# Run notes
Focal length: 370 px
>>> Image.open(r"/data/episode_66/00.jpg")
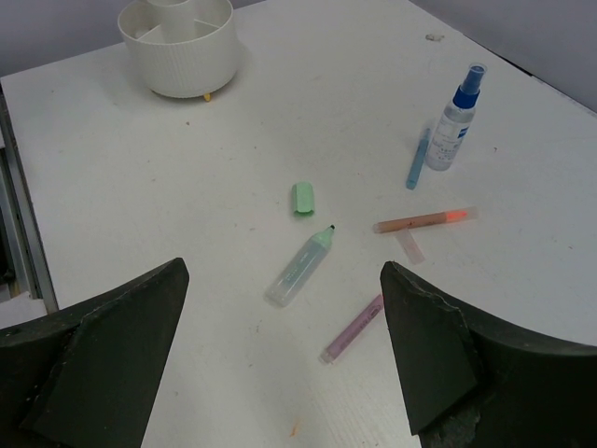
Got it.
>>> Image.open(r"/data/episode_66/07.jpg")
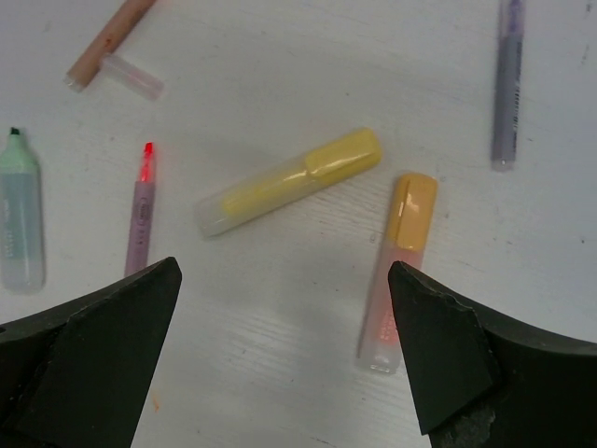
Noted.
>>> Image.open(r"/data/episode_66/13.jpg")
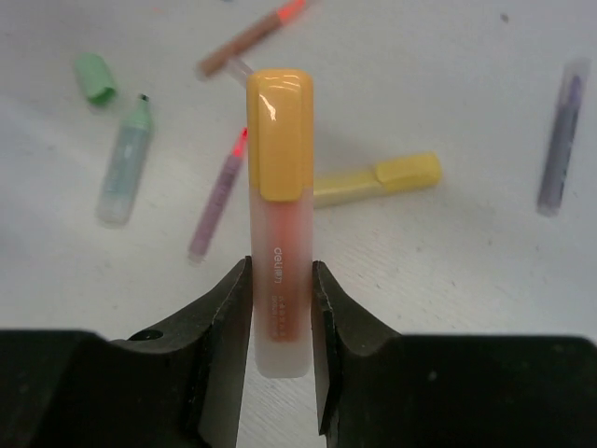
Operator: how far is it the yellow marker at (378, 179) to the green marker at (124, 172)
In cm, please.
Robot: 18.8
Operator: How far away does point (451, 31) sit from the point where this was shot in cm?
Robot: 28.4
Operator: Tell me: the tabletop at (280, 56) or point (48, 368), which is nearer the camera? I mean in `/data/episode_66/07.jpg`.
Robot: point (48, 368)
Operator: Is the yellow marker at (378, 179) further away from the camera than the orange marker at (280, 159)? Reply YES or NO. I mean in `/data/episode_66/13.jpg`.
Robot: YES
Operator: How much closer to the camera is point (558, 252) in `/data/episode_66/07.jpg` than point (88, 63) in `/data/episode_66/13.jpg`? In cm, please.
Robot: 7.0
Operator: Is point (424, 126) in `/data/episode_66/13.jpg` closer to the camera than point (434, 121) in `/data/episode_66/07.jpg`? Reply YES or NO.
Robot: NO
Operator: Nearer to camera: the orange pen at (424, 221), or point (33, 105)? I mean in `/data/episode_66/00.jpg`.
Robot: orange pen at (424, 221)
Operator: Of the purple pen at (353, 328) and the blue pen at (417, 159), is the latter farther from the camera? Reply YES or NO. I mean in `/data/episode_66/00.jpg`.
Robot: YES
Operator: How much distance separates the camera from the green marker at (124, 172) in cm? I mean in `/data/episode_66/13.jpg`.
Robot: 27.4
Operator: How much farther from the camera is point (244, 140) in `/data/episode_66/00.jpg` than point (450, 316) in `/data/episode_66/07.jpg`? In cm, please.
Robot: 38.5
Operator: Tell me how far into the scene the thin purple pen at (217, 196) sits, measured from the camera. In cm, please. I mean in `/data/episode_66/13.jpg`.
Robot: 26.3
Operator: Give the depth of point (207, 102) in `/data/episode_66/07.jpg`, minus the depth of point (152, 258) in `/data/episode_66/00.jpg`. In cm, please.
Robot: -14.8
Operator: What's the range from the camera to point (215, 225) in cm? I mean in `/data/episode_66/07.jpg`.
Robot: 23.0
